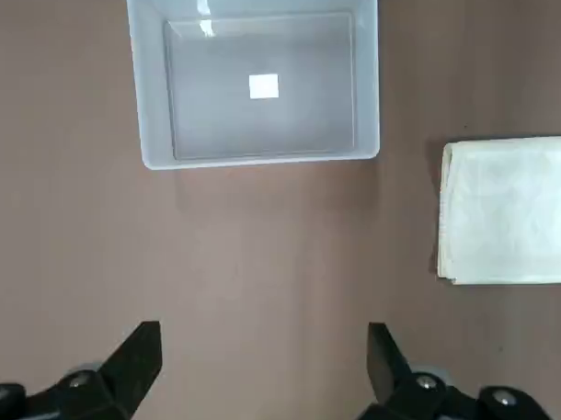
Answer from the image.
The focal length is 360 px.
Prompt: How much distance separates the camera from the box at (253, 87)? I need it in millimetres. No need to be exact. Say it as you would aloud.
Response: five hundred seventy-two millimetres

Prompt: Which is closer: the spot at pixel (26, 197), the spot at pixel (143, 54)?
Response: the spot at pixel (143, 54)

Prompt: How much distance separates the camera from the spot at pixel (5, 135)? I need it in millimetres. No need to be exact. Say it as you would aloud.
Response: five hundred eighty-six millimetres

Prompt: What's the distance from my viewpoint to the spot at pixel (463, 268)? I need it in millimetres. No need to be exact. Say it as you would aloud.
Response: five hundred eighty-seven millimetres

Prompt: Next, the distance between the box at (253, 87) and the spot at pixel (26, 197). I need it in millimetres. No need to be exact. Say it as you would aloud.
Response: four hundred twenty-one millimetres

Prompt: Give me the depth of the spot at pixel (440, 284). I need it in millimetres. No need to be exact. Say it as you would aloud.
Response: six hundred five millimetres

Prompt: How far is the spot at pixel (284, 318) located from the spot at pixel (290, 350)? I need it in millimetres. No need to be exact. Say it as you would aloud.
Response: sixty millimetres

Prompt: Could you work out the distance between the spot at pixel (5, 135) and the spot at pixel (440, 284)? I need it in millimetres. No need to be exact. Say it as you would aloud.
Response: seven hundred sixty-six millimetres

